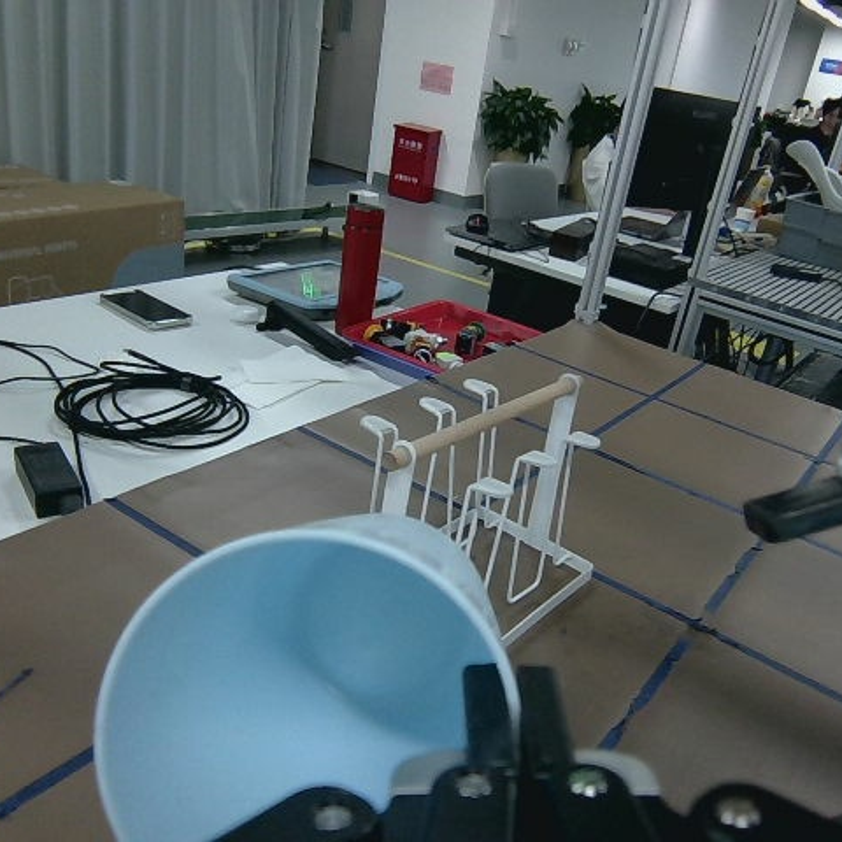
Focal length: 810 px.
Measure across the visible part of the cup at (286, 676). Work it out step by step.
True size ≈ 7.9 cm
Endpoints: (98, 708), (499, 640)
Apparent size = √((499 − 98)² + (708 − 640)²) = 407 px
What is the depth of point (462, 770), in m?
0.116
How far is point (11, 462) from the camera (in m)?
0.898
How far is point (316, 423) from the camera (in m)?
0.932
